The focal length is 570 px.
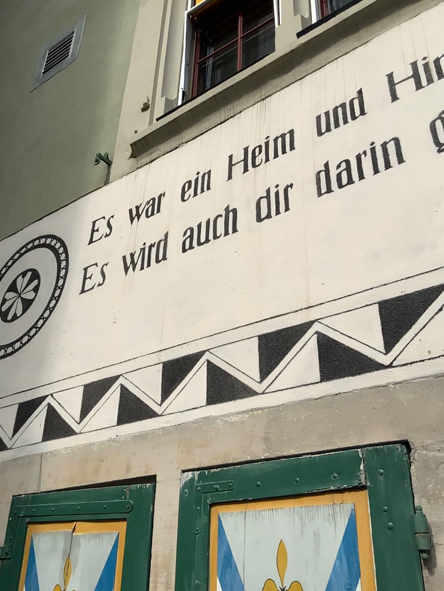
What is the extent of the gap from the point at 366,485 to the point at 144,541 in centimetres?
74

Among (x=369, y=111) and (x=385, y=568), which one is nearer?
(x=385, y=568)

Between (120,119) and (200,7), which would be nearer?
(120,119)

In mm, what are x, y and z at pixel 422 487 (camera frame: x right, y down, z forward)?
(479, 460, 1355)

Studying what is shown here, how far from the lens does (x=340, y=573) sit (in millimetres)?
1379

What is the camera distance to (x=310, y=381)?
65.3 inches

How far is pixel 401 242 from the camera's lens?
5.46 feet

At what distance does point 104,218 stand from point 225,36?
132cm

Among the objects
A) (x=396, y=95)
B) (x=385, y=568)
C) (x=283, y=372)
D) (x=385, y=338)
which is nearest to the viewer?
(x=385, y=568)

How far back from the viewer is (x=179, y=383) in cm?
194

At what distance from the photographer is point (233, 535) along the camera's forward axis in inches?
62.3

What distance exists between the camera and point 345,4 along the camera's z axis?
2.53 metres

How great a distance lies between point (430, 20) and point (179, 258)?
3.98ft

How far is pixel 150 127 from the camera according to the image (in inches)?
108

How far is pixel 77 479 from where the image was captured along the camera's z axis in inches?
80.2

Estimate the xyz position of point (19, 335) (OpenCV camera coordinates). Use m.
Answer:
(-0.95, 0.19, 2.67)

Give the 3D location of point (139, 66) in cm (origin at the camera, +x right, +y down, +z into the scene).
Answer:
(-44, -123, 308)

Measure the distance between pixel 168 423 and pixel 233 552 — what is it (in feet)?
1.58

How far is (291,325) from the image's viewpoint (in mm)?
1771

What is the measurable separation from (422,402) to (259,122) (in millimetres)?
1340

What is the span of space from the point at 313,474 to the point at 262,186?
1.07 metres

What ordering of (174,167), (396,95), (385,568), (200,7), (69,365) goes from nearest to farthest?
(385,568) → (396,95) → (69,365) → (174,167) → (200,7)

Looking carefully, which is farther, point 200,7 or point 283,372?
point 200,7
